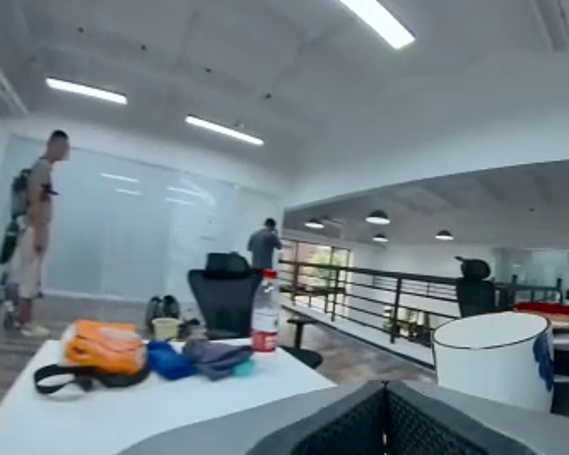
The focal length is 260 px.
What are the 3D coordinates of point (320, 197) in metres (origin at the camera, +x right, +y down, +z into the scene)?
(0.636, -0.556, 4.788)

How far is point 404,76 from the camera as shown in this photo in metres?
3.109

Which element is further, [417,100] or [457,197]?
[457,197]

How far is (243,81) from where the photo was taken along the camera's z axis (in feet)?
13.960

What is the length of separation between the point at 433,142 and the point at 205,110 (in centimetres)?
439.4

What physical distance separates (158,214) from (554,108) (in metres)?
5.873

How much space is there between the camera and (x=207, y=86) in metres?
4.540

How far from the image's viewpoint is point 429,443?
2.27 inches

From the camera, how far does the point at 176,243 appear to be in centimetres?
493.6

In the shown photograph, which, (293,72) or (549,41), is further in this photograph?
(293,72)

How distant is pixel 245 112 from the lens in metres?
5.149

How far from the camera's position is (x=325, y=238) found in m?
5.614

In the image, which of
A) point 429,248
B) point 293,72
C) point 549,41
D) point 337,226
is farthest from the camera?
point 337,226

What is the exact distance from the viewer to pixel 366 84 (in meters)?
3.553

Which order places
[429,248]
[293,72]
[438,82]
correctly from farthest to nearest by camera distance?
1. [429,248]
2. [293,72]
3. [438,82]

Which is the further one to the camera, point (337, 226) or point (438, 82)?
point (337, 226)

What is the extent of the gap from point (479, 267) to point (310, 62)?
3515mm

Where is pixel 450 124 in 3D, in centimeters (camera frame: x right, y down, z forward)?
(186.8, -132.1, 256.8)

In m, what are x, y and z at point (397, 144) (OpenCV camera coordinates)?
(1.488, -1.202, 3.303)

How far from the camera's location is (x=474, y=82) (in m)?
2.317

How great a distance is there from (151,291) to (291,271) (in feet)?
8.673

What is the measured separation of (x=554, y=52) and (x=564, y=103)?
676 mm

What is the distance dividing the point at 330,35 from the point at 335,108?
5.051ft
